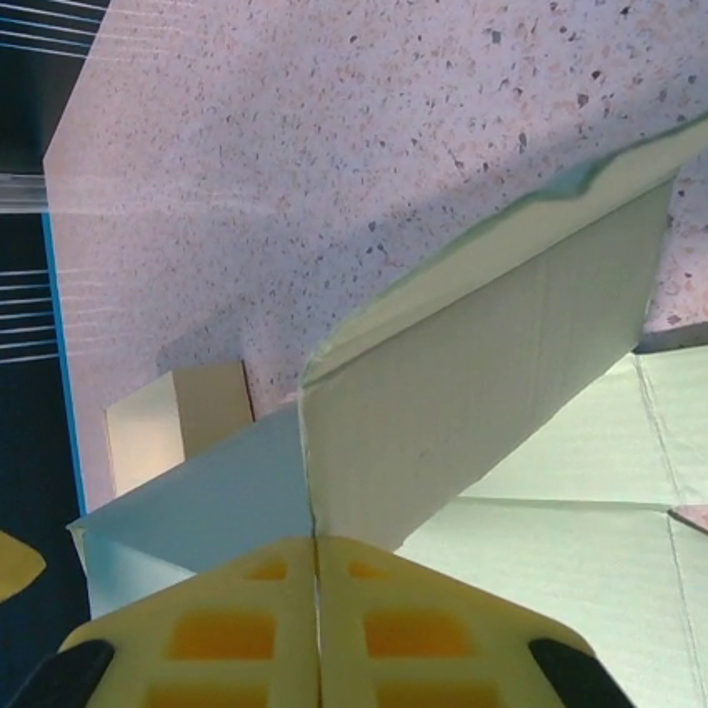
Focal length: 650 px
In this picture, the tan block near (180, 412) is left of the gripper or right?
Left.
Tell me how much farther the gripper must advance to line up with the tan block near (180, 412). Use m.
0.201 m.
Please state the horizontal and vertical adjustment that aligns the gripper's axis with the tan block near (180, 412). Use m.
0.065 m to the left and 0.108 m down.
